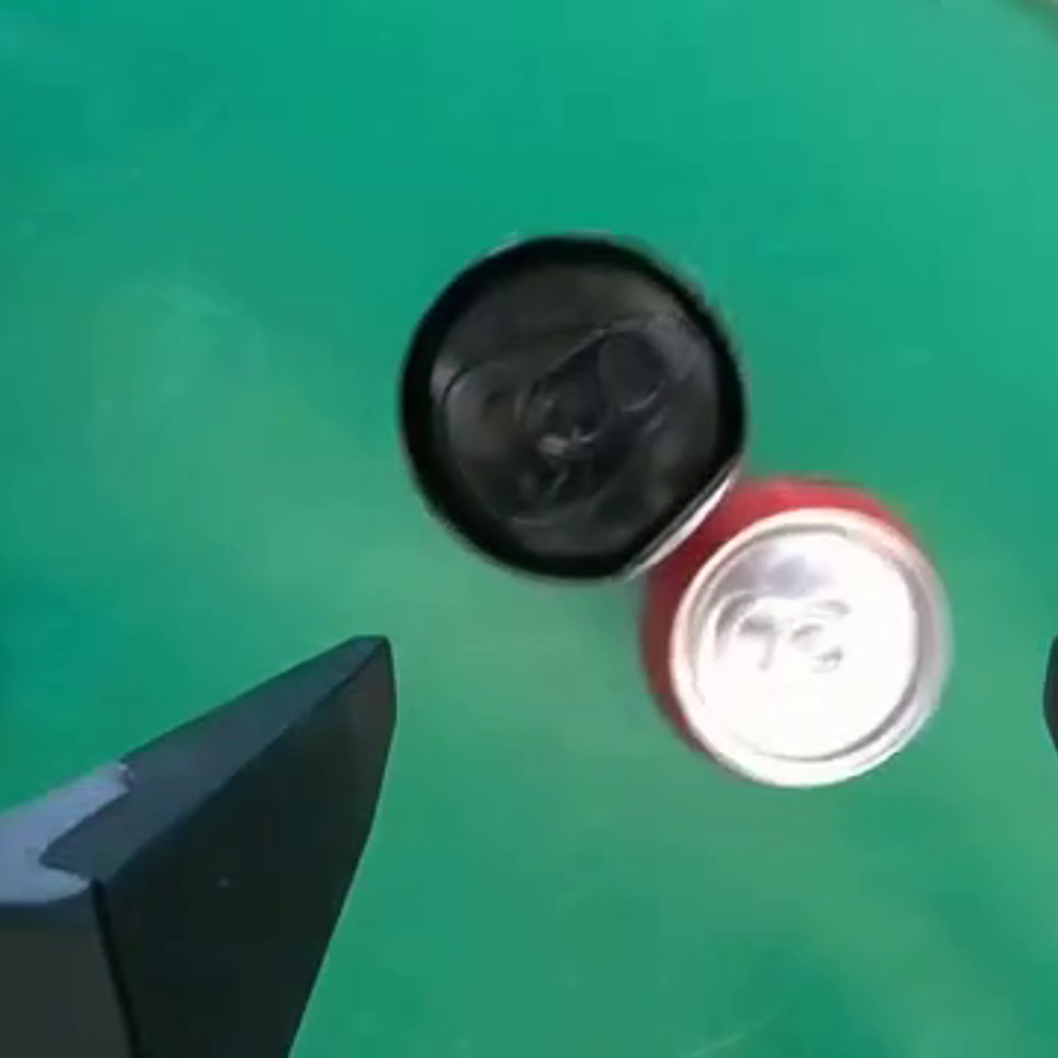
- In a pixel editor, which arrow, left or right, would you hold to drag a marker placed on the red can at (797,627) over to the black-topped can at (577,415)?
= left
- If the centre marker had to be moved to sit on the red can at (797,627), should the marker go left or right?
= right
